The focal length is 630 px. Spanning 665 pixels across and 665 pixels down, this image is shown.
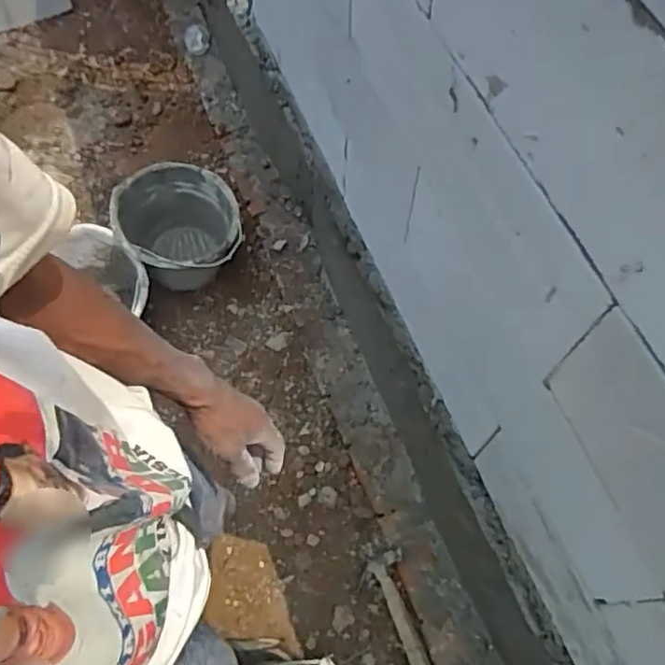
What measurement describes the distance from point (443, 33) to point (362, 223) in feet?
1.989

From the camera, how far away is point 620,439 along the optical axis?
0.640 m

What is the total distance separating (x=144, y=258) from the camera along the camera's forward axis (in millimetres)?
1501

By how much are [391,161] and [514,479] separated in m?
0.562

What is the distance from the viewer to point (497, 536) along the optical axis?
1107 mm

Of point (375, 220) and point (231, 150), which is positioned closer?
point (375, 220)

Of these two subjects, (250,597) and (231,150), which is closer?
(250,597)

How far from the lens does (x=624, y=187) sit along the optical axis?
1.686ft

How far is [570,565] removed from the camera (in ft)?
2.923

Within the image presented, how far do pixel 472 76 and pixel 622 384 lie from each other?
0.348 metres

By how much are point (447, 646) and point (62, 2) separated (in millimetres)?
2436

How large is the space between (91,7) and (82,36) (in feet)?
1.010

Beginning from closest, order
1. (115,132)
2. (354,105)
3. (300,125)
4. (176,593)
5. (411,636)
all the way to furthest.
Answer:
(176,593), (354,105), (411,636), (300,125), (115,132)

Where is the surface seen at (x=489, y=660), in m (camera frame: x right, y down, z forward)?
(0.318, 0.666, 1.273)

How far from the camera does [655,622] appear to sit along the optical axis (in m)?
0.698

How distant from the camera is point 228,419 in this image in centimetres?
64.7

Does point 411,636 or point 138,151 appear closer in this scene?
point 411,636

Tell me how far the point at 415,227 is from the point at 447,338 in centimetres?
19.4

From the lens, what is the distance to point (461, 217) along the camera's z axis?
0.901 metres

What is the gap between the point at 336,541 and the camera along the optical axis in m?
1.419

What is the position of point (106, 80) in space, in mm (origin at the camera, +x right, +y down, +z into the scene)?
(-768, -853, 2131)

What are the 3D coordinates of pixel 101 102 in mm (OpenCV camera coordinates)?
(-762, -756, 2060)

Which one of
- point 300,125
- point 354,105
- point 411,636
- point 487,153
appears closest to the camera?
point 487,153
